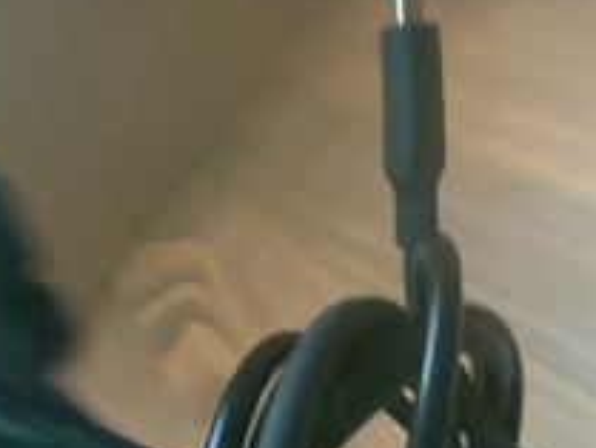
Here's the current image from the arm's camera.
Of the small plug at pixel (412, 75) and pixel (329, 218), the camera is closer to the small plug at pixel (412, 75).
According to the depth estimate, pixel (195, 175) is 94 cm from the camera.
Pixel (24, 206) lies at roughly 92 cm from the camera.
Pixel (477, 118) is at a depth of 63 cm.
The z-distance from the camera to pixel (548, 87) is 59 cm.
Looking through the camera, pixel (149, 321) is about 85 cm away.
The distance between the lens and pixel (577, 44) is 59 cm.
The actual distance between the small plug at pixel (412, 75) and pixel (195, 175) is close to 81 cm.
